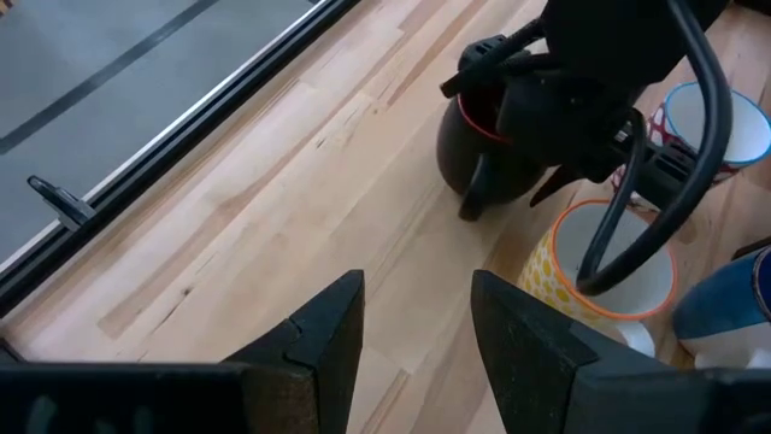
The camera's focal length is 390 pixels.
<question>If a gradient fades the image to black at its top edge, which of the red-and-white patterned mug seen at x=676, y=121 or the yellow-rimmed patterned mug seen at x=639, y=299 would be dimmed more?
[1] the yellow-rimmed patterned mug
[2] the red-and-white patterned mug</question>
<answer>2</answer>
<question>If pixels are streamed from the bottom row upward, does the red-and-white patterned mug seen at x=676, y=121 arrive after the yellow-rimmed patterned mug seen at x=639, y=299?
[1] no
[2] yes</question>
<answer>2</answer>
